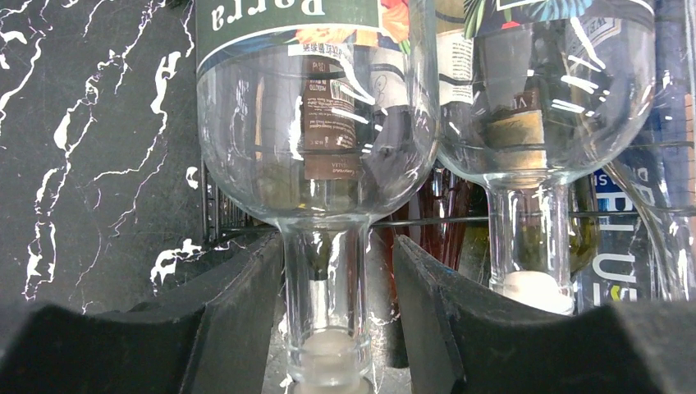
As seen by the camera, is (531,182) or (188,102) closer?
(531,182)

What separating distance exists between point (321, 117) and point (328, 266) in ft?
0.18

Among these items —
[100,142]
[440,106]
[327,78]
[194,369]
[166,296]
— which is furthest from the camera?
[100,142]

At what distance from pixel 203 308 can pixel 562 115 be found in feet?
0.46

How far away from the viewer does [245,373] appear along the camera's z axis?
9.5 centimetres

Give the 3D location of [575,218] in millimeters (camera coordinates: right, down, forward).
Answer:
(170, 13, 254)

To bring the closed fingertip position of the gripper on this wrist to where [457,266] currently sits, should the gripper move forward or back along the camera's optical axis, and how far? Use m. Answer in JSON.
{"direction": "forward", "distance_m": 0.118}

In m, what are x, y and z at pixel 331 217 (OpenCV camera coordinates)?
(-0.003, 0.006, 0.121)

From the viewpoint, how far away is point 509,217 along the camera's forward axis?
151 mm

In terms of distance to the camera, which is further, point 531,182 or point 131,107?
point 131,107

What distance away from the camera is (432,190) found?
9.90 inches

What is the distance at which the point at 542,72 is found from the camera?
13.1 cm

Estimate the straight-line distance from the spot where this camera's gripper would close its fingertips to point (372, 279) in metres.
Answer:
0.16

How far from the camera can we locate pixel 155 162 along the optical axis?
27.6cm

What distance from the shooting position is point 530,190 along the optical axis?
145 mm

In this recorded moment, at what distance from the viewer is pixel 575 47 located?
0.13m

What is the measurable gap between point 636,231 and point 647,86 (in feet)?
0.59

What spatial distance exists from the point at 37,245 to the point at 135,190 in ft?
0.26

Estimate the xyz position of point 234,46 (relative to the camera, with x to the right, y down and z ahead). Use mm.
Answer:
(-34, -48, 111)

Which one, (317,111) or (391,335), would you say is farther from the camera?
(391,335)

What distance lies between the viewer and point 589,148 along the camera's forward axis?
0.14 metres

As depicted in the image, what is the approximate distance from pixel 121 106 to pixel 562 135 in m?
0.29

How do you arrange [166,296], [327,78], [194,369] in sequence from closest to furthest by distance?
[194,369] < [166,296] < [327,78]

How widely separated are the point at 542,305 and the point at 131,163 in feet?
0.94

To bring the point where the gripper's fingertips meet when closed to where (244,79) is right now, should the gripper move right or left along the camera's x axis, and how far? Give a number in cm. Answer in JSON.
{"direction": "left", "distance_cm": 2.8}

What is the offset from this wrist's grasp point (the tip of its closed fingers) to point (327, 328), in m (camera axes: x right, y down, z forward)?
(-0.003, 0.030, -0.016)

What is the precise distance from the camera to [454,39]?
0.14 m
